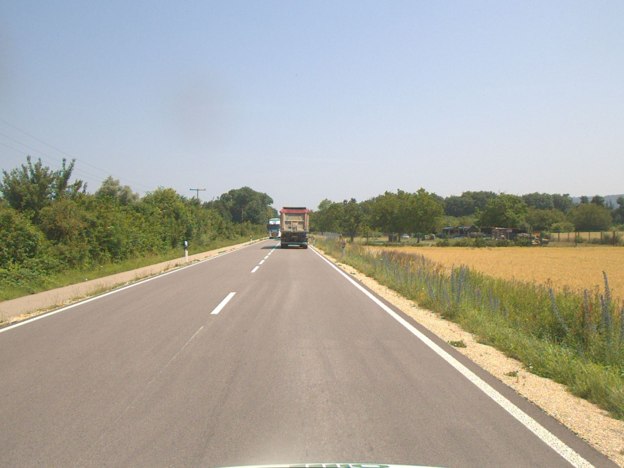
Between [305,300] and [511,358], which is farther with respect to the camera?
[305,300]

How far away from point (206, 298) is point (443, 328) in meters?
6.19

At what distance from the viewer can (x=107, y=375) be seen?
680cm

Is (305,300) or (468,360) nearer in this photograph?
(468,360)

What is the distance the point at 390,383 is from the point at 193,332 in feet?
13.3

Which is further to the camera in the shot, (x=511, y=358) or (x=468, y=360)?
(x=511, y=358)

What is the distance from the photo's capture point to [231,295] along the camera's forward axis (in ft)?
49.3

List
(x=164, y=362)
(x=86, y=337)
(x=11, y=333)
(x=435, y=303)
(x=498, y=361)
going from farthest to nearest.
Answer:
(x=435, y=303) > (x=11, y=333) > (x=86, y=337) > (x=498, y=361) > (x=164, y=362)

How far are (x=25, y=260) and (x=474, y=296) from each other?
1689 centimetres

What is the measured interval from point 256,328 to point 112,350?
2.49 metres

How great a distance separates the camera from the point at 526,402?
5781 millimetres

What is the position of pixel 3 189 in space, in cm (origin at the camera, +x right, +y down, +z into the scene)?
(-1904, -262, 3862)

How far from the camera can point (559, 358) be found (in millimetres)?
7683

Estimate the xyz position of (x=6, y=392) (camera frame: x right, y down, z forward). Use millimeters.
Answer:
(-3027, 1496, 6216)

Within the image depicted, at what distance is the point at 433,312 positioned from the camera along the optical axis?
1320 centimetres

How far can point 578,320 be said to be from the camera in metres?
9.30

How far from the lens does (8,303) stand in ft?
57.2

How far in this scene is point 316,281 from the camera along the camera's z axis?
19465 millimetres

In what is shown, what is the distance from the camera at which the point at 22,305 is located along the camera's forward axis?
16247 millimetres

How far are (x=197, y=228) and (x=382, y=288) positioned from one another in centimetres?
4764

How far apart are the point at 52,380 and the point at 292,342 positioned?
3.29 m

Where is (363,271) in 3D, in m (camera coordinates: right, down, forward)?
(2.12, 1.48, 26.12)

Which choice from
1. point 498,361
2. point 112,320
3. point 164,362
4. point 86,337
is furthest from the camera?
point 112,320
